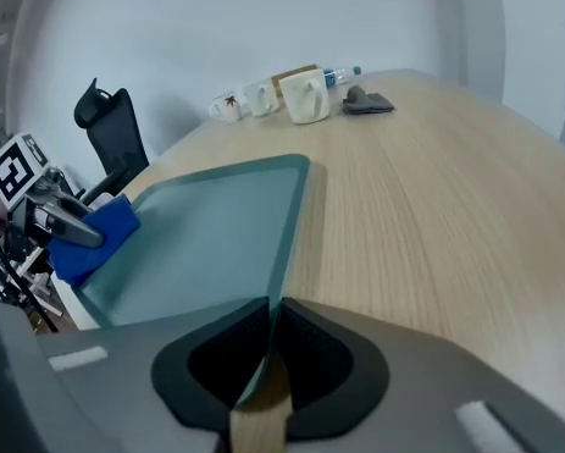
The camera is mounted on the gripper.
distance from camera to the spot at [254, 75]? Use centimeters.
67.1
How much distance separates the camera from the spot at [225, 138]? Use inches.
16.3
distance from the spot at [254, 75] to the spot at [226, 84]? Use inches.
6.0
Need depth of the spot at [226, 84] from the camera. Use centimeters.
71.7
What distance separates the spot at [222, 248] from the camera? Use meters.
0.156
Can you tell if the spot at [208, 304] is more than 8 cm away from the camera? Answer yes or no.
yes
